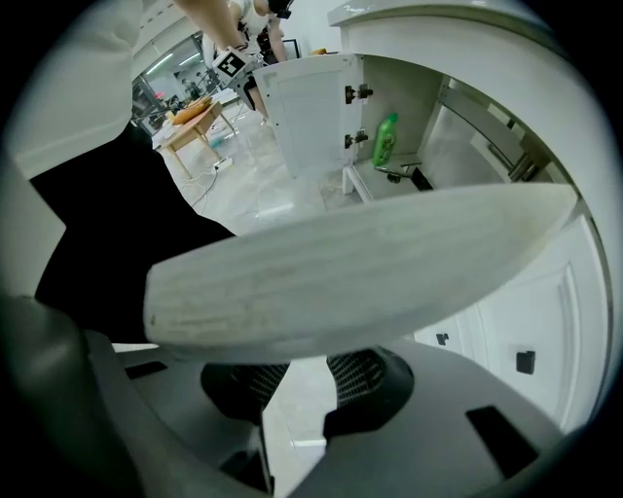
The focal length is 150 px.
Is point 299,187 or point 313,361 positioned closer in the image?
point 313,361

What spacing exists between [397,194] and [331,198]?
1.266 ft

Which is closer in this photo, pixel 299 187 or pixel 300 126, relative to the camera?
pixel 300 126

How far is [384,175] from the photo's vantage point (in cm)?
56.5

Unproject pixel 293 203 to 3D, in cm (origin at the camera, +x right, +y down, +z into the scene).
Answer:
(-9.3, -27.4, 85.7)

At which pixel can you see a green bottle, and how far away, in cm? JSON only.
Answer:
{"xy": [385, 142], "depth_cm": 47.7}

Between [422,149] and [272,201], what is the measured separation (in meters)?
0.898

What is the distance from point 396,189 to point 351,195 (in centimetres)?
31.0

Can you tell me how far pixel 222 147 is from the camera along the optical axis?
1.384 m

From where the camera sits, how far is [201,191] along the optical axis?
110.7 centimetres

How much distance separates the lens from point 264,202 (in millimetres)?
901

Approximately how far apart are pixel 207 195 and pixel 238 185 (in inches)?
12.28

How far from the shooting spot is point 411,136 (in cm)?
49.3

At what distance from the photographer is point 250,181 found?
3.317ft

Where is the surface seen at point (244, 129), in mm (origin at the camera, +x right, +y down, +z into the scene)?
(-806, -1505, 1461)

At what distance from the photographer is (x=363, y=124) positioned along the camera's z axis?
0.442 meters

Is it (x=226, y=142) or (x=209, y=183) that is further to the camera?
(x=226, y=142)

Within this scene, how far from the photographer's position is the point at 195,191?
1.137 metres
